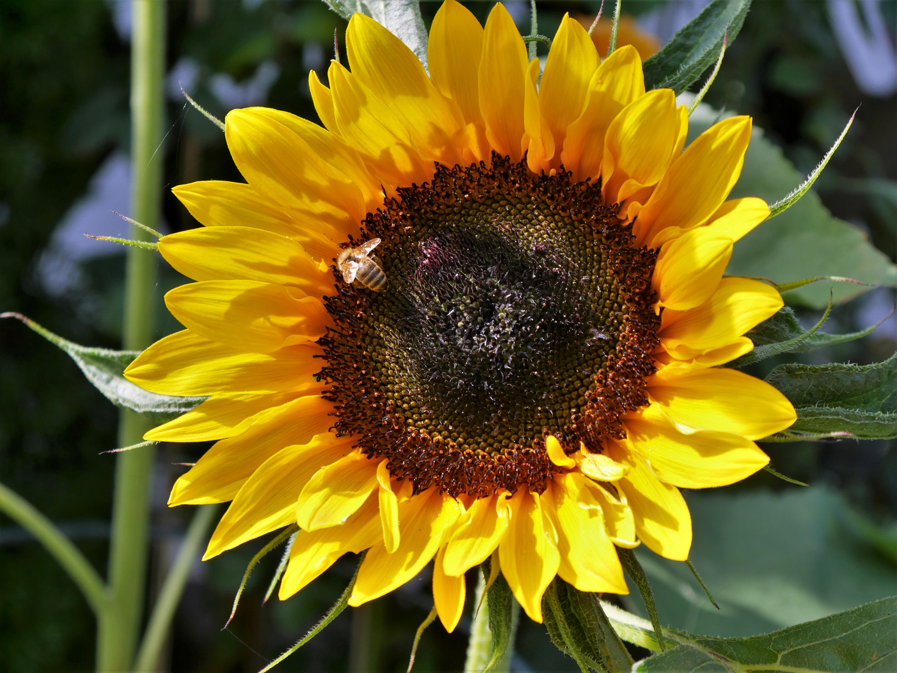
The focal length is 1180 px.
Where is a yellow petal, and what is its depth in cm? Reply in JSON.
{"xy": [220, 367], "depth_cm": 30.3}
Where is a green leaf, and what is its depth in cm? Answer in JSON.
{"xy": [791, 338], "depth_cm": 27.8}
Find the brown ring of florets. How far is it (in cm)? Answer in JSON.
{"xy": [489, 458], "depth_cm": 31.0}
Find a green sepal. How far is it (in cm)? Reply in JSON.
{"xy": [809, 177], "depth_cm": 26.5}
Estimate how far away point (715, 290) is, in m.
0.270
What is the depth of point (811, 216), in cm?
40.5
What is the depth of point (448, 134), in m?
0.304
